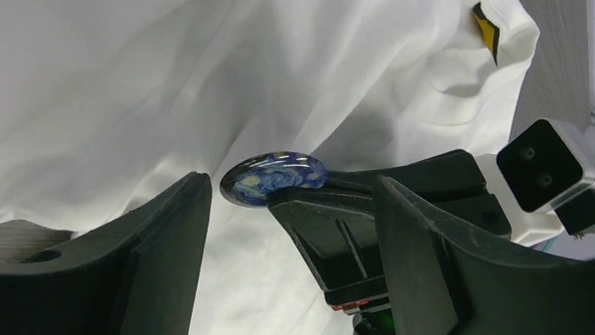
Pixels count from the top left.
In the image, the sideways direction toward the yellow neck label for the gripper is right.
the brooch is the destination; in depth from the camera, the yellow neck label goes closer
Moving the brooch over to the yellow neck label requires a horizontal shift in the frame to the right.
In image terms, the vertical direction the brooch must move to reach the yellow neck label is up.
